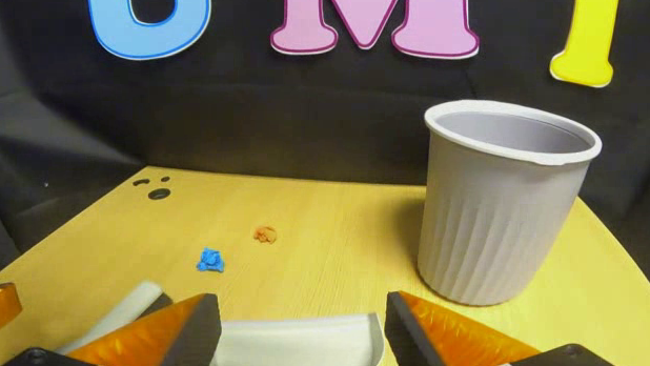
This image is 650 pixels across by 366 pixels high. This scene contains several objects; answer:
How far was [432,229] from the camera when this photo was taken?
0.38 m

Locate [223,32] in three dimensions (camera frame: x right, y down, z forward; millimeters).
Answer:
(-177, -299, 517)

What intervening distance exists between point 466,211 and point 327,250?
0.25m

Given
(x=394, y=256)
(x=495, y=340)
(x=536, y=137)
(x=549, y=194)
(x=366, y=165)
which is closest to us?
(x=495, y=340)

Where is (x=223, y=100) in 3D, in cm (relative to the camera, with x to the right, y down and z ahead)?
(-19.6, -18.0, 61.2)

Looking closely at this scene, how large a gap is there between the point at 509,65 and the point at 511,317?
42.5cm

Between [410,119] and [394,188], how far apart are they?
17.7 centimetres

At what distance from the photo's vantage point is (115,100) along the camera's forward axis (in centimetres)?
65.0

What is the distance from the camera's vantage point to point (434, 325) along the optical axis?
11.6cm

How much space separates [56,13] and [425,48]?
32.73 inches

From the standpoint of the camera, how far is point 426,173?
64.6 cm

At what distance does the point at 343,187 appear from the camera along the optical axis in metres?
0.69

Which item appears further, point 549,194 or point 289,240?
point 289,240

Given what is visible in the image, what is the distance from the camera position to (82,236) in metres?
0.53

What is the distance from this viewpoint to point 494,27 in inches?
16.83

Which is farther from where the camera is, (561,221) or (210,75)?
(210,75)

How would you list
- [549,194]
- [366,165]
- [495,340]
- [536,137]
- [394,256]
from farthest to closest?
[366,165], [394,256], [536,137], [549,194], [495,340]

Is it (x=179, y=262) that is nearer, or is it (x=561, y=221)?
(x=561, y=221)

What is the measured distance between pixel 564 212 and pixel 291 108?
48.5 cm

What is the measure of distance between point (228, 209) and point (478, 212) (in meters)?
0.46

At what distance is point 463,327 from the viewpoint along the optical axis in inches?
4.38

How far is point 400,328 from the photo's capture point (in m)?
0.12

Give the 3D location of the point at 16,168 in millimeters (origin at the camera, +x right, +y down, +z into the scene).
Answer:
(-819, -16, 613)
